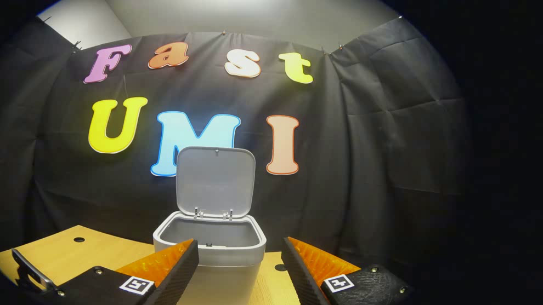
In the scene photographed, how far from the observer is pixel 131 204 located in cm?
50.6

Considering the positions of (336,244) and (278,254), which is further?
(336,244)

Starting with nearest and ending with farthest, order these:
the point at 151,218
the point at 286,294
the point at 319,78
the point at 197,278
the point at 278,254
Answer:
the point at 197,278
the point at 286,294
the point at 151,218
the point at 278,254
the point at 319,78

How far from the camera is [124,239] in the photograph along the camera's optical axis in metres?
0.452

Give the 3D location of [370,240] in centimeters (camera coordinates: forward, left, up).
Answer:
(67.0, -52.6, -47.1)

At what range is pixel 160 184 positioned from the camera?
22.37 inches

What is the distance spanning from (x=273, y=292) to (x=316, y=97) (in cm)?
102.2

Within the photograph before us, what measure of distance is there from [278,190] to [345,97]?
74.9 cm

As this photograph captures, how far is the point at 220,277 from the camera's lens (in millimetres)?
211

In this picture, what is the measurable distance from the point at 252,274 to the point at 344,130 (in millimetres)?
907

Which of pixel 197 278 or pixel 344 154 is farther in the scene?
pixel 344 154

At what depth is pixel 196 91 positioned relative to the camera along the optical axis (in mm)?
679

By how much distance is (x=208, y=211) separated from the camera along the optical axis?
39.7 cm

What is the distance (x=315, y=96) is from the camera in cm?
91.5

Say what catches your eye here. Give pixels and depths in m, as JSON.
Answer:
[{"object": "bin", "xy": [210, 275], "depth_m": 0.206}]

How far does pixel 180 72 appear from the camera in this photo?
669 millimetres

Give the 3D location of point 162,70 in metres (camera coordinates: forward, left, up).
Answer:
(0.634, 0.499, 0.470)

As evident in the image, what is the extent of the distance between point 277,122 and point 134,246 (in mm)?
876
